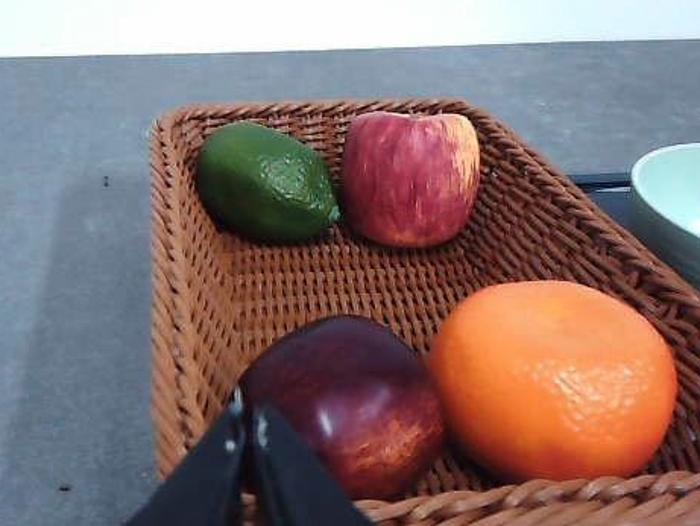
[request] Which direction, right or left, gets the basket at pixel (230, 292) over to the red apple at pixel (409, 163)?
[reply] right
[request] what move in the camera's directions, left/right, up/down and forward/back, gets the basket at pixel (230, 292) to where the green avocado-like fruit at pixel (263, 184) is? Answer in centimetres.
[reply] 1.6 cm to the right, 5.3 cm up, 1.3 cm forward
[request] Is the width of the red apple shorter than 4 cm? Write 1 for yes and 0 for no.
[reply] 0
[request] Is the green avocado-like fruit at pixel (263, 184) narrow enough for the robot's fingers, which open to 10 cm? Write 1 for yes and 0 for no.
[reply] 1
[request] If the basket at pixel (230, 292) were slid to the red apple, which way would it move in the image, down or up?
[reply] up
